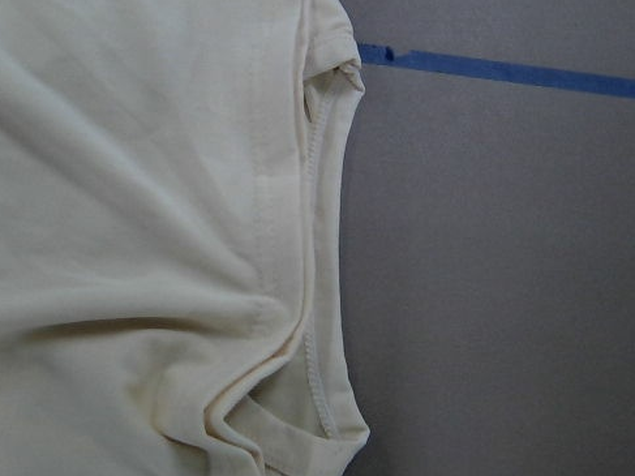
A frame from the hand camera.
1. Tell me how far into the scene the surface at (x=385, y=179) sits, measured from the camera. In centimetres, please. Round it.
27 centimetres.
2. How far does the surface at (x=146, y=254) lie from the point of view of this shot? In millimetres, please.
246 millimetres.
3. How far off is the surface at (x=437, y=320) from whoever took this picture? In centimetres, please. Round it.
26 centimetres.
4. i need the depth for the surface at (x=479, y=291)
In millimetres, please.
264 millimetres.
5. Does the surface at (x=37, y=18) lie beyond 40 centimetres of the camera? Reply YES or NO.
NO.
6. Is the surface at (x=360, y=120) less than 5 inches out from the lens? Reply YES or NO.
NO.
